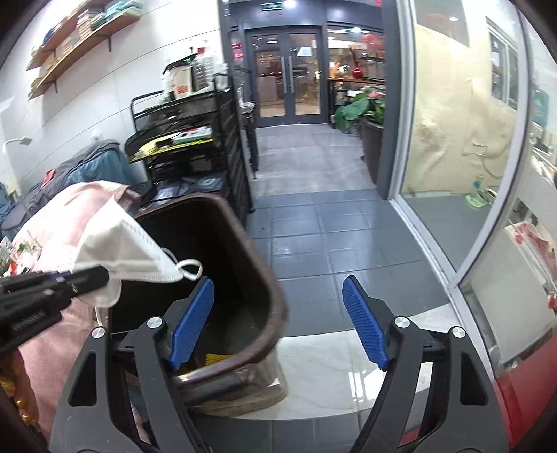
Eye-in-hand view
Checking pixel (151, 98) against pixel (433, 145), the farther from the camera turns out to be pixel (433, 145).
Pixel (326, 315) has a depth from the camera of 83.1 centimetres.
Looking through the camera, pixel (455, 304) is about 71.0 centimetres away.
The difference in camera distance, pixel (353, 231) minus pixel (153, 322), is 116.6 centimetres.
Looking through the camera, pixel (295, 58) is about 315.9 centimetres away.
The distance from pixel (433, 145) to pixel (455, 304) is 103.1 centimetres.
